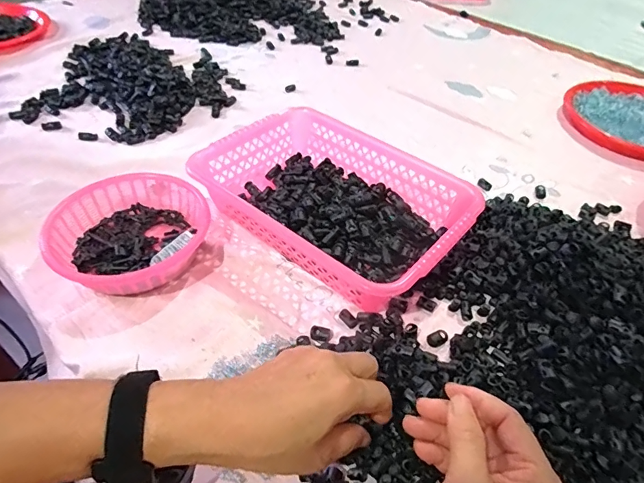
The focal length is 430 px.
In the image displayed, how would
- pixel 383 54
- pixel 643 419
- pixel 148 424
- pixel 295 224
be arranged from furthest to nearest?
pixel 383 54
pixel 295 224
pixel 643 419
pixel 148 424

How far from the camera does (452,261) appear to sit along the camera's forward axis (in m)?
0.497

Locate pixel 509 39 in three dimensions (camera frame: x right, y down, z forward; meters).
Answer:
(0.458, -0.495, 1.044)

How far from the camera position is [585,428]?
14.30 inches

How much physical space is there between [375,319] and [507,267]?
0.160m

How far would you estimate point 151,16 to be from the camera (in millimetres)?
1015

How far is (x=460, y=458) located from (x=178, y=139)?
0.599 meters

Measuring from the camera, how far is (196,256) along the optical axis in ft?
1.650

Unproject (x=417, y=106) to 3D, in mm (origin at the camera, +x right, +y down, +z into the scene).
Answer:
(181, -258, 814)

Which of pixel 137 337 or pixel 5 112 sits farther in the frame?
pixel 5 112

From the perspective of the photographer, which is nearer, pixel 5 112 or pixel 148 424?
pixel 148 424

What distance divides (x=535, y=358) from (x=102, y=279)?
0.420 metres

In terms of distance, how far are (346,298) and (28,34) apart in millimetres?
918

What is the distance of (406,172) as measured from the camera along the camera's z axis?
1.804ft

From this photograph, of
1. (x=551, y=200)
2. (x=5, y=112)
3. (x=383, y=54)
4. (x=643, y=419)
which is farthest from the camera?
(x=383, y=54)

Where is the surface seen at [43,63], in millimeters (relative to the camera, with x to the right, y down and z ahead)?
(-541, -346, 828)

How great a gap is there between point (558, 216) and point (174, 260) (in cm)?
44.3

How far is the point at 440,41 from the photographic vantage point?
1.023 metres

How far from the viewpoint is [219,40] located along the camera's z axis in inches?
37.88

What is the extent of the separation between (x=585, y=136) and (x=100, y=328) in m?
0.807

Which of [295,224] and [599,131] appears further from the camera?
[599,131]

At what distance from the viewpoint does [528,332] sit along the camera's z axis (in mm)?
422

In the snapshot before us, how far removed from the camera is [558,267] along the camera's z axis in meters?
0.443
